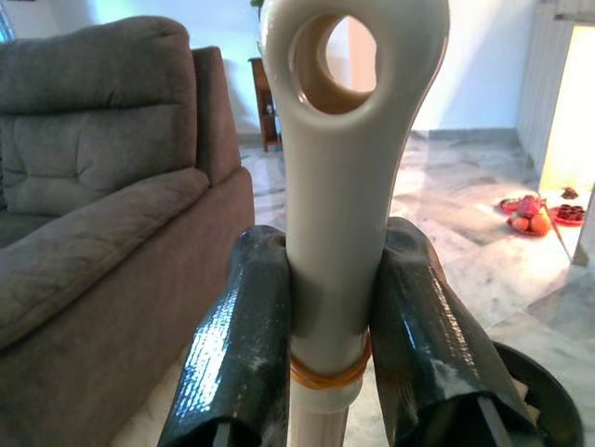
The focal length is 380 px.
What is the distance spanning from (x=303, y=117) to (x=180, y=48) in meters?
1.046

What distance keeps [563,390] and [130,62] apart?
3.684 feet

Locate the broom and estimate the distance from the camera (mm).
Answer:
(338, 186), 67 mm

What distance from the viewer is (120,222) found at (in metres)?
0.834

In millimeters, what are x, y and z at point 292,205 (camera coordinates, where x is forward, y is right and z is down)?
(76, -2, -3)

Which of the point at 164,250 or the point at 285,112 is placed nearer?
the point at 285,112

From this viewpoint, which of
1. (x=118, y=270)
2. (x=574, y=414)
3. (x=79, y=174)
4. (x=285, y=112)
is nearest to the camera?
(x=285, y=112)

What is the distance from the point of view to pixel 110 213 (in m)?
0.846

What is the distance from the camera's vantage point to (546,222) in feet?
4.987

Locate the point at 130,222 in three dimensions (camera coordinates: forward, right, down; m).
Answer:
(0.840, -0.381, -0.001)

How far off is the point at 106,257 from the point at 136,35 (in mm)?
537

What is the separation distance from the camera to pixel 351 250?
74 mm

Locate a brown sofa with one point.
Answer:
(102, 186)

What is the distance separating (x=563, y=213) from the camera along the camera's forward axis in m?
1.576

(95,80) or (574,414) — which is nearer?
(574,414)

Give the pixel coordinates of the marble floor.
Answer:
[456,223]

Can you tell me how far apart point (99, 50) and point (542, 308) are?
4.735 ft

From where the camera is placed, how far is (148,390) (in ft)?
3.035

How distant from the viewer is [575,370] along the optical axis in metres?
0.969

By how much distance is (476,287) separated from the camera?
130.1 cm
